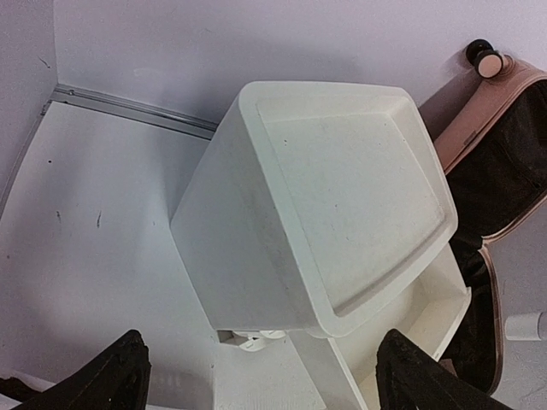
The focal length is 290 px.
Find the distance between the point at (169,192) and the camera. around 43.5 centimetres
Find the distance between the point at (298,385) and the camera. around 39.6 centimetres
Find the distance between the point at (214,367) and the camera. around 35.8 centimetres
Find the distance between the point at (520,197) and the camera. around 51.6 centimetres
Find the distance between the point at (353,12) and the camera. around 33.5 centimetres
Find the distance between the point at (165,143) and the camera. around 46.6 centimetres
